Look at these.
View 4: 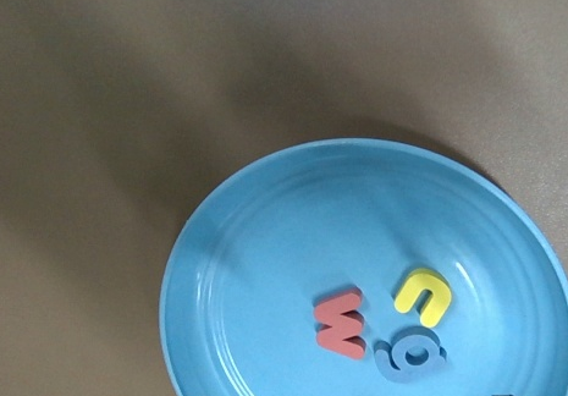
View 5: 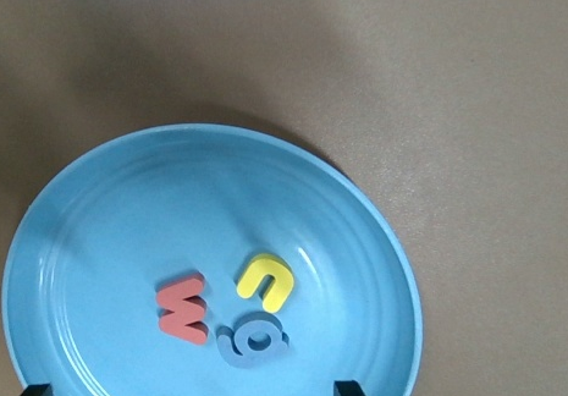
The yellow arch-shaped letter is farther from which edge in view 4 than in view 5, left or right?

left

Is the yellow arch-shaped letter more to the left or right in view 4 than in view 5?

right

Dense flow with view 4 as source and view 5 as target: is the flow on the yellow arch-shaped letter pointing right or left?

left

